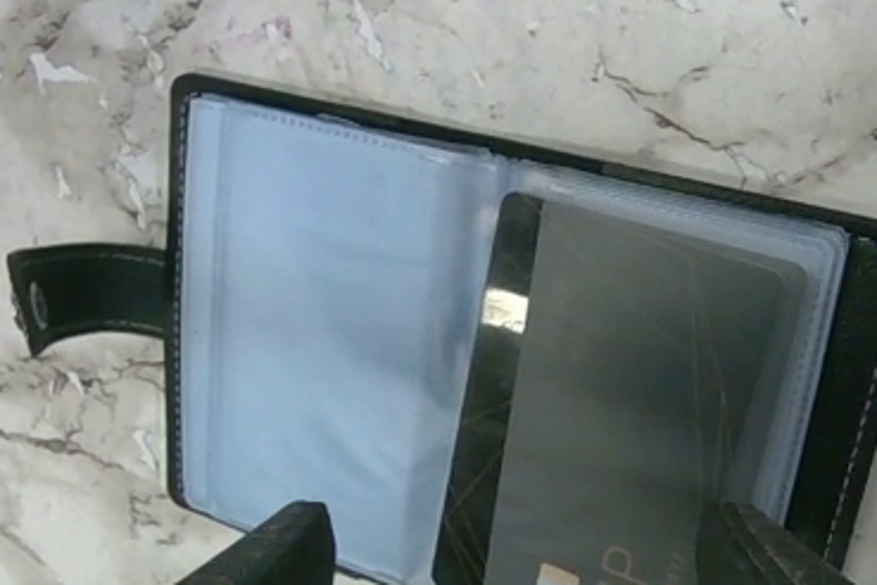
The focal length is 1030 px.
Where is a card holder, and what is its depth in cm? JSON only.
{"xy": [524, 346], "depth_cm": 19.4}
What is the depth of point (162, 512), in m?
0.263
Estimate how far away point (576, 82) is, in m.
0.187
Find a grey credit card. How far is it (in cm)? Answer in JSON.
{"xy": [621, 350], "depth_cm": 18.6}
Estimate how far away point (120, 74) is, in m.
0.230
